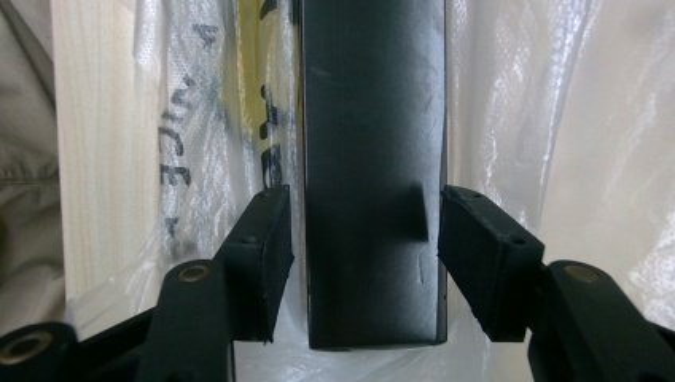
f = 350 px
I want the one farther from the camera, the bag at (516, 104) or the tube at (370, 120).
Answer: bag
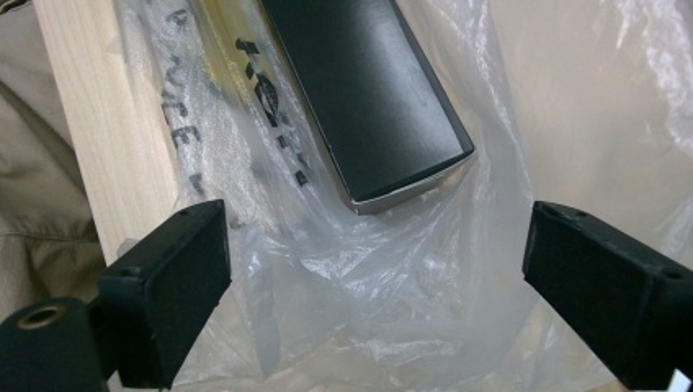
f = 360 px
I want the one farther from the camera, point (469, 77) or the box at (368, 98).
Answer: point (469, 77)
